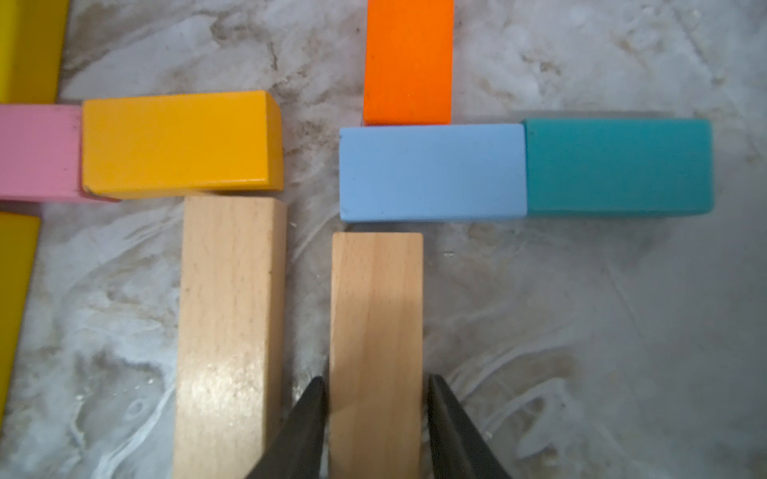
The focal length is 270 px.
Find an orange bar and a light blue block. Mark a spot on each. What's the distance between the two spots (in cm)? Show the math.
Orange bar: pixel (408, 58), depth ~ 8.8 cm
Light blue block: pixel (440, 172), depth ~ 8.5 cm
Offset across the image ~ 3.7 cm
Depth offset = 8.8 - 8.5 = 0.3 cm
Straight-line distance = sqrt(offset across the image**2 + depth offset**2) = sqrt(3.7**2 + 0.3**2) = 3.7 cm
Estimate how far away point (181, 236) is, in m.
0.100
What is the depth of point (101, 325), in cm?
9.9
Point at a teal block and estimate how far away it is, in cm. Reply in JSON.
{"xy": [603, 165], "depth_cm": 8.6}
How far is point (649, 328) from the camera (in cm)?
9.9
